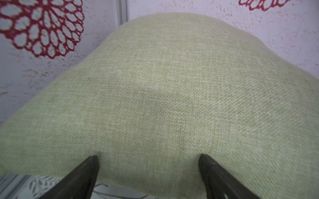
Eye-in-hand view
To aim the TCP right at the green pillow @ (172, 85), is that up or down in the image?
Up.
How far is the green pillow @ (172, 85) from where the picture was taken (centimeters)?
Maybe 10.8 cm.
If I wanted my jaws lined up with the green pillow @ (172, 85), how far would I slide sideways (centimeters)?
It's 2.0 cm right.
